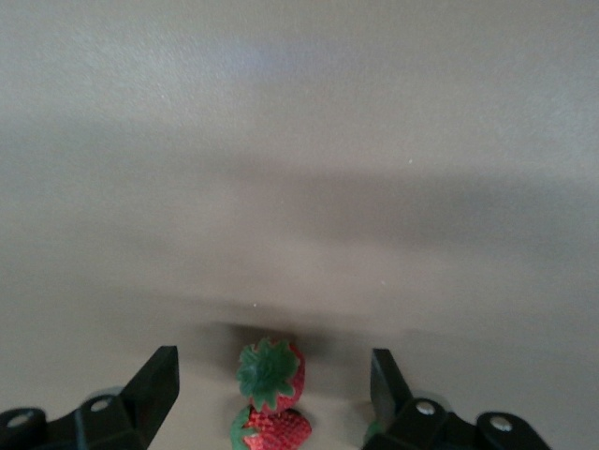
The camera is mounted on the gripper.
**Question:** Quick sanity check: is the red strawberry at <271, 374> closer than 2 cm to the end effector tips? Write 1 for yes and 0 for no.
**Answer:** 1

